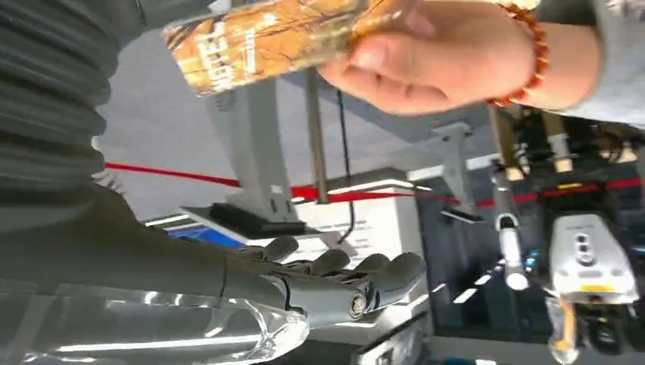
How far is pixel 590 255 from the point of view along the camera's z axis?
141.7 centimetres

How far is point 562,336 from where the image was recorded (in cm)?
145.3

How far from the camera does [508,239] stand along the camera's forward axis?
165.5cm

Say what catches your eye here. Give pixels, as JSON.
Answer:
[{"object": "card", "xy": [267, 34]}]

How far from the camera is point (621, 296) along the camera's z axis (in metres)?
1.366

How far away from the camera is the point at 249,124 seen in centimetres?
115.4

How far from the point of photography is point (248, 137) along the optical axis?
1.151 metres

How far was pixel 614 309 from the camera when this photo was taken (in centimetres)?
142.4

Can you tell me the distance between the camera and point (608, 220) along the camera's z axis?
141.1cm
